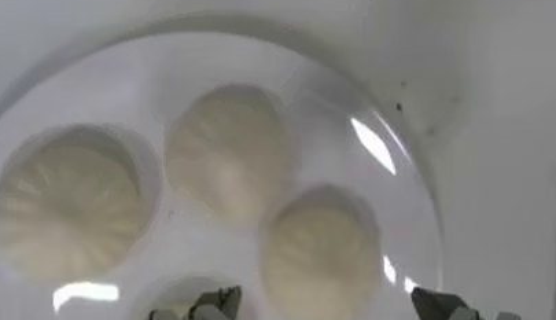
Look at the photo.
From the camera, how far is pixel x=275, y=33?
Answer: Estimated at 31 cm.
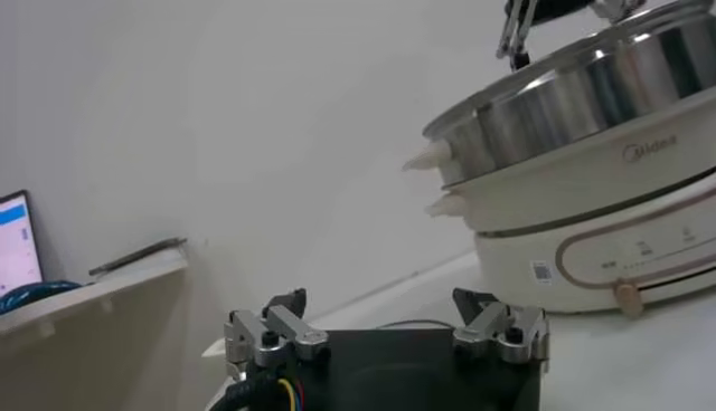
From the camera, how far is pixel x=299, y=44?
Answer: Estimated at 72 cm.
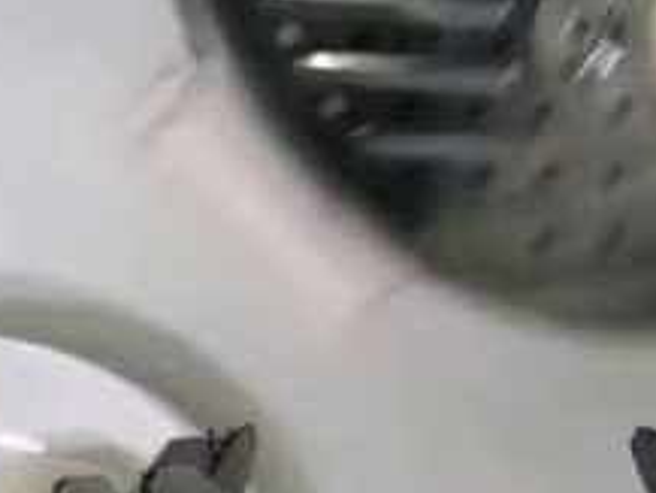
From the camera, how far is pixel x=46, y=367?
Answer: Estimated at 45 cm.
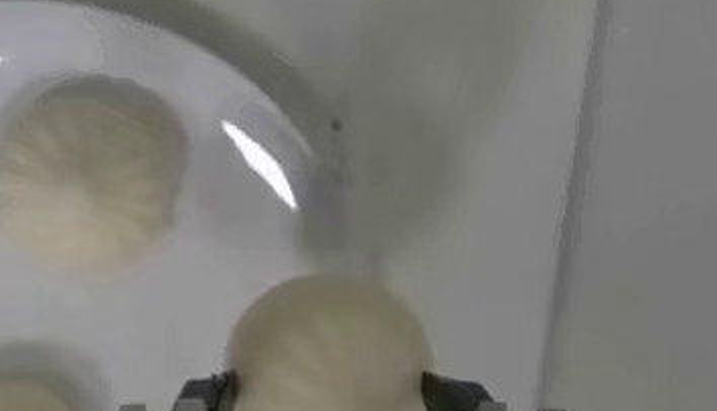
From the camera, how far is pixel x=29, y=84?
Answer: Estimated at 30 cm.
